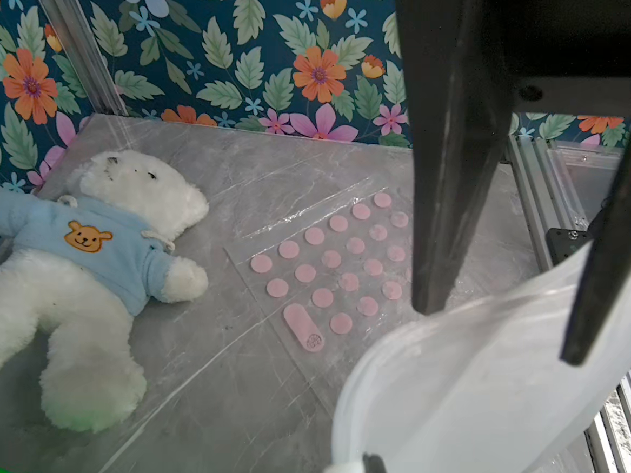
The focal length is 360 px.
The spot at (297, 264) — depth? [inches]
The spot at (297, 264) sits about 19.1 in away.
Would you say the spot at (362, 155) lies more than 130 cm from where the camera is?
No.
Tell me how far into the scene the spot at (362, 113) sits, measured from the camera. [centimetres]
Depth: 66.3 cm.
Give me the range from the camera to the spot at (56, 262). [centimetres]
Somewhere near 38.4 cm.
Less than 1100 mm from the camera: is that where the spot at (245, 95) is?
Yes.
